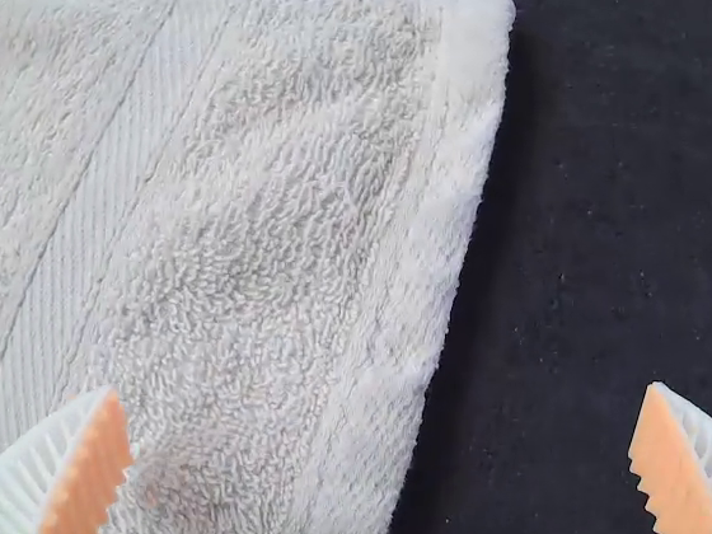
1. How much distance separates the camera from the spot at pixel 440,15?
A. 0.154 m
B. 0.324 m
A. 0.154 m
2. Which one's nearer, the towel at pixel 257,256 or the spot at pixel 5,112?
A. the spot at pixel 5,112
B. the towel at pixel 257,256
B. the towel at pixel 257,256
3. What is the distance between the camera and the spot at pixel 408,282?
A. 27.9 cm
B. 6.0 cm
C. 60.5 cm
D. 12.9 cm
D. 12.9 cm
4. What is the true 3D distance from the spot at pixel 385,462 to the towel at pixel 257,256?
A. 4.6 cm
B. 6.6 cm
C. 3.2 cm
A. 4.6 cm
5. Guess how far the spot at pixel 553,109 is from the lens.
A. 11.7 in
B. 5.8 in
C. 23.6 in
B. 5.8 in
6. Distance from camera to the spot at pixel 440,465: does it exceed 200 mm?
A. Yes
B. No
B. No
